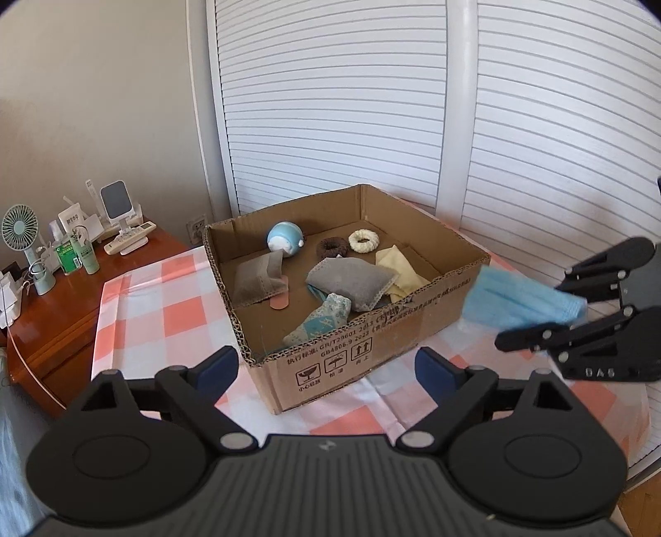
The blue plush ball at (285, 240) and the yellow cloth at (399, 269) sit about 14.7 centimeters from each other.
As the crow flies, the surface at (543, 145) to the open cardboard box at (372, 351) is 39.6 centimeters.
The z-distance from the camera to the surface at (91, 140) is 60.9 centimeters.
Between the open cardboard box at (372, 351) and the blue plush ball at (285, 240), the one that lies farther from the camera is the blue plush ball.
The Euclidean distance from the surface at (323, 325) to the surface at (98, 121) measures 86.1 centimeters.
Along the camera's viewing axis, the yellow cloth at (399, 269) is 35.0 centimeters out.
The distance from the camera to the surface at (198, 165) is 92.4 centimeters.
